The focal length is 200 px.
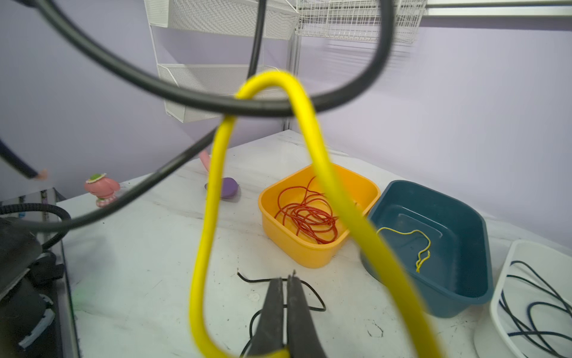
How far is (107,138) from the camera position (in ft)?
1.485

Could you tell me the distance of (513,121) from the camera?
0.442 metres

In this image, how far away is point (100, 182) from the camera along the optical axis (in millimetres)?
376

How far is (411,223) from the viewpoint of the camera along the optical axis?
1.445ft

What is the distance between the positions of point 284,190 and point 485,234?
0.351m

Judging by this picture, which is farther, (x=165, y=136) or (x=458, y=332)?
(x=165, y=136)

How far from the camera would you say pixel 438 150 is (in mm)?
552

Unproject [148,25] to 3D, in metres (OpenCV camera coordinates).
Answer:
(-0.298, -0.311, 0.419)

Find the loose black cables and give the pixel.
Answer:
(198,100)

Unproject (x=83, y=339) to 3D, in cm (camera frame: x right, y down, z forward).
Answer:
(-23.2, 17.2, 23.1)

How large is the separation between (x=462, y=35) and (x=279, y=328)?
0.653m

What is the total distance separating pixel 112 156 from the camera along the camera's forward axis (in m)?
0.474

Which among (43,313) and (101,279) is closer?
(43,313)

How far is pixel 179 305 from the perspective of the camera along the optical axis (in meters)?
0.269

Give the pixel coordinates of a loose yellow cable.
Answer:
(213,185)

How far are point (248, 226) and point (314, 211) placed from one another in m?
0.141

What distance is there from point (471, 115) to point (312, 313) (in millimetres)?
554

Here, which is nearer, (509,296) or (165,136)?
(509,296)

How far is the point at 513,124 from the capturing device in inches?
17.49
